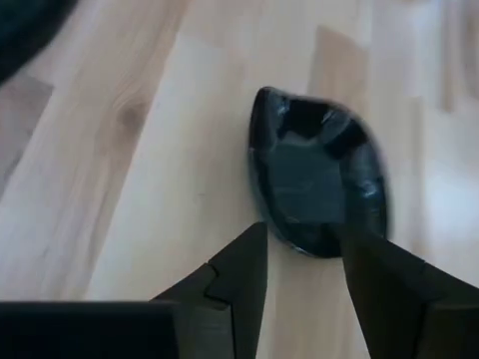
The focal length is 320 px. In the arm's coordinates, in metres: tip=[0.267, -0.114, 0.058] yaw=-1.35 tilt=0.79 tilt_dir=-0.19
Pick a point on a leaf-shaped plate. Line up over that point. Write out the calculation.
Leaf-shaped plate: pixel (320, 184)
Where the gripper would land: (249, 262)
Gap right in the image: about 0.033 m
Gap up in the image: about 0.040 m
Image right, in the arm's axes = (cos(yaw), sin(yaw)) = (cos(-1.35), sin(-1.35)) = (0.219, -0.976)
Image up, in the arm's axes = (-sin(yaw), cos(yaw)) = (0.976, 0.219)
Move = gap right * image right + gap up * image up = 0.033 * (0.219, -0.976) + 0.040 * (0.976, 0.219) = (0.046, -0.023) m
Target = tip + move = (0.267, -0.114) + (0.046, -0.023) = (0.313, -0.137) m
Length of the move = sqrt(0.046^2 + (-0.023)^2) = 0.051 m
Lined up before the move (within 0.02 m)? 0.051 >= 0.02, so no
